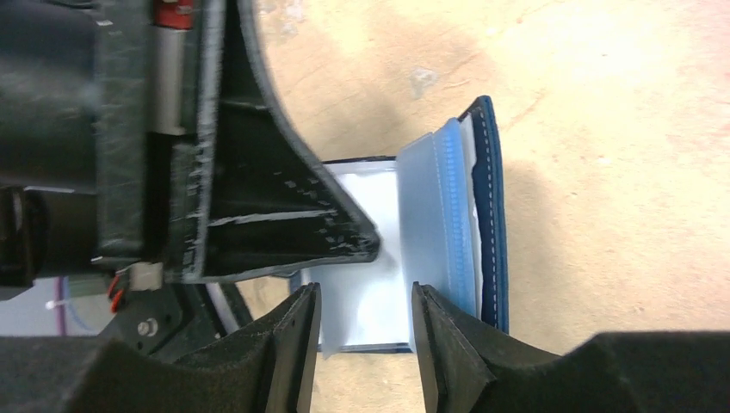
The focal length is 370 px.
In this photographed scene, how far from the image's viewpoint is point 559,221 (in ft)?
0.553

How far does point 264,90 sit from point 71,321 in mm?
355

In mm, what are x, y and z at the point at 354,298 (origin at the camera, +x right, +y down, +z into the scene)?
(-9, 45, 191)

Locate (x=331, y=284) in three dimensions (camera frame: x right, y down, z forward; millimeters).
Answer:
(-20, 38, 191)

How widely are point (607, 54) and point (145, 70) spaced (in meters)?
0.180

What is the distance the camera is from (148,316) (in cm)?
28.1

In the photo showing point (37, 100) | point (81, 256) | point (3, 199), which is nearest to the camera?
point (37, 100)

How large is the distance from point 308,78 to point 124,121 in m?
0.159

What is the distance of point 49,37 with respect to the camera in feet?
0.318

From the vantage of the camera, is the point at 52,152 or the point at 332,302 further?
the point at 332,302

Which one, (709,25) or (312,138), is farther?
(312,138)

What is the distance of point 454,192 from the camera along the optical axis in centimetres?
12.9

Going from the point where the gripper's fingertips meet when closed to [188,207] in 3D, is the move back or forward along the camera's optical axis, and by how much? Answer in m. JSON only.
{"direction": "back", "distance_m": 0.030}

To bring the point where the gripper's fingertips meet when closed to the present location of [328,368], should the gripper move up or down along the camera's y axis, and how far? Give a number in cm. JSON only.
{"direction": "down", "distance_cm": 5.8}

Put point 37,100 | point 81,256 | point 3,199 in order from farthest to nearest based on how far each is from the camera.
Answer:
point 81,256 → point 3,199 → point 37,100

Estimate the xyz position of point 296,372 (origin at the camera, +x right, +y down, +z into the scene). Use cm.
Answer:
(-2.0, 4.4, 10.1)

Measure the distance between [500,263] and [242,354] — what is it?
0.262ft

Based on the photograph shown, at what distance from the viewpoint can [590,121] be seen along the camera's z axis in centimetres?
16.5

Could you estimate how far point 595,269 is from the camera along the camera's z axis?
161 mm

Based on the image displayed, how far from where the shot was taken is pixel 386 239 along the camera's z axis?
0.195m

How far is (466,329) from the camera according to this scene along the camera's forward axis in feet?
0.302

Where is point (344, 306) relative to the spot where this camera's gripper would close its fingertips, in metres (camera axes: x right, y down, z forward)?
(-0.011, 0.013, 0.046)

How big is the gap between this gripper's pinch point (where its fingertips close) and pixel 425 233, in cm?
3.7

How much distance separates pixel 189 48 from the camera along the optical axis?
0.101m

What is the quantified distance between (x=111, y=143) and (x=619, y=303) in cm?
19.1

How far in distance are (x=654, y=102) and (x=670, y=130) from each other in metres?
0.013
